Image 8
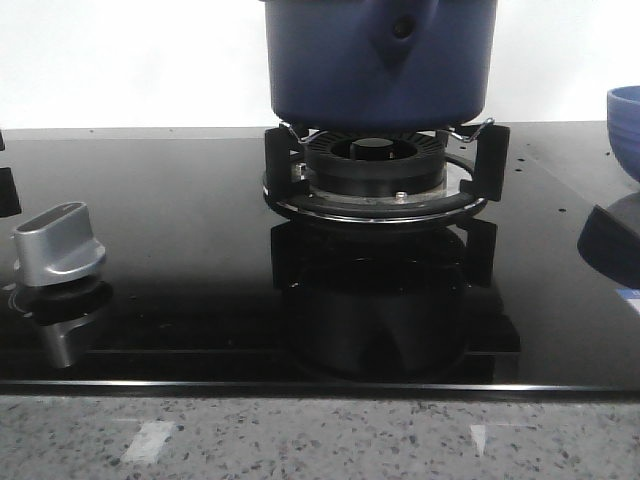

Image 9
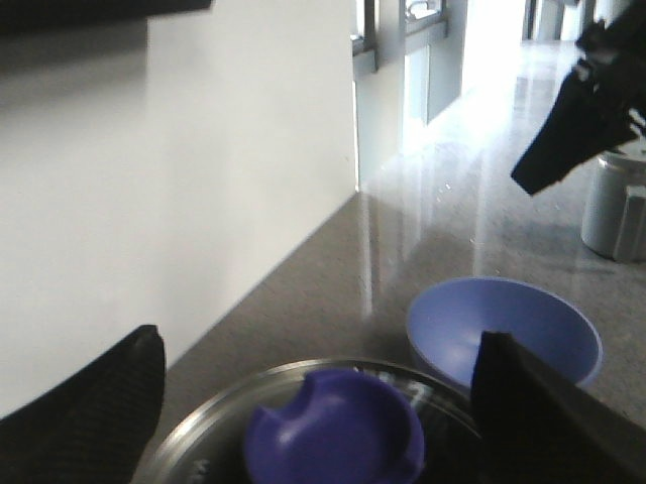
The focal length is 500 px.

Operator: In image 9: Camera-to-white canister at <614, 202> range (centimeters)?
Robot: about 58.2 centimeters
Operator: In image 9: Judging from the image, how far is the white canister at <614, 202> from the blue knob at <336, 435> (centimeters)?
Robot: about 53.3 centimeters
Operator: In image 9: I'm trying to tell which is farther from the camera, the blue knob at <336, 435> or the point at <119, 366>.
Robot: the blue knob at <336, 435>
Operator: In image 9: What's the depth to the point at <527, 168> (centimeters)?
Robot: about 34.0 centimeters
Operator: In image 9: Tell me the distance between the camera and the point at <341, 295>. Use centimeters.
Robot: about 56.7 centimeters
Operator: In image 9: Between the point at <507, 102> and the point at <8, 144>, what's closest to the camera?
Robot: the point at <8, 144>
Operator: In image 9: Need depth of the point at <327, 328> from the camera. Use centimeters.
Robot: about 51.6 centimeters
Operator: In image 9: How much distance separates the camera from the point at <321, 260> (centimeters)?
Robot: about 63.7 centimeters
